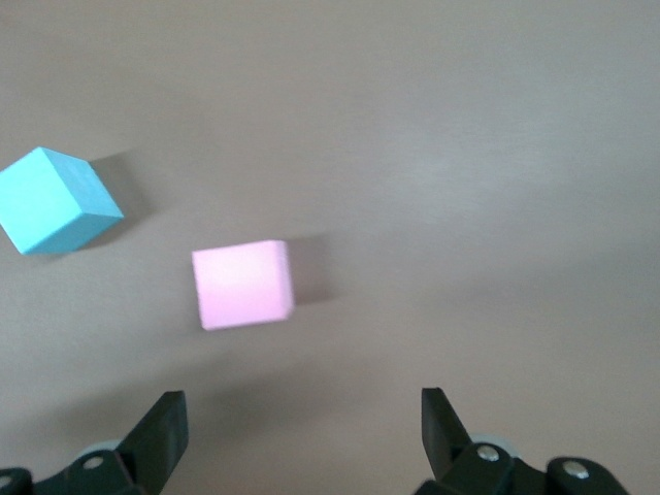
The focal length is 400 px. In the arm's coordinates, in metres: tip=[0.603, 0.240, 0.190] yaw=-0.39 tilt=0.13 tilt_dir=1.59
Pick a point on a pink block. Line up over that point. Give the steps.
Pink block: pixel (243, 281)
Where the gripper would land: (330, 317)
Error right in the picture ~ -0.060 m
Error up in the picture ~ 0.038 m
Picture right, in the arm's axes = (cos(yaw), sin(yaw)) = (cos(-0.39), sin(-0.39)) = (0.925, -0.380)
Picture up, in the arm's axes = (-sin(yaw), cos(yaw)) = (0.380, 0.925)
Move = error right * picture right + error up * picture up = -0.060 * (0.925, -0.380) + 0.038 * (0.380, 0.925) = (-0.041, 0.058) m
Target = tip + move = (0.603, 0.240) + (-0.041, 0.058) = (0.562, 0.298) m
Length of the move = sqrt((-0.041)**2 + 0.058**2) = 0.071 m
Lined up to begin with (within 0.02 m)? 0.071 >= 0.02, so no
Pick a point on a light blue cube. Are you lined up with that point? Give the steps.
Light blue cube: pixel (56, 203)
Where the gripper would land: (330, 317)
Error right in the picture ~ -0.201 m
Error up in the picture ~ 0.097 m
Picture right, in the arm's axes = (cos(yaw), sin(yaw)) = (cos(-0.39), sin(-0.39)) = (0.925, -0.380)
Picture up, in the arm's axes = (-sin(yaw), cos(yaw)) = (0.380, 0.925)
Move = error right * picture right + error up * picture up = -0.201 * (0.925, -0.380) + 0.097 * (0.380, 0.925) = (-0.149, 0.166) m
Target = tip + move = (0.603, 0.240) + (-0.149, 0.166) = (0.454, 0.406) m
Length of the move = sqrt((-0.149)**2 + 0.166**2) = 0.223 m
Lined up (within 0.02 m)? 0.223 >= 0.02, so no
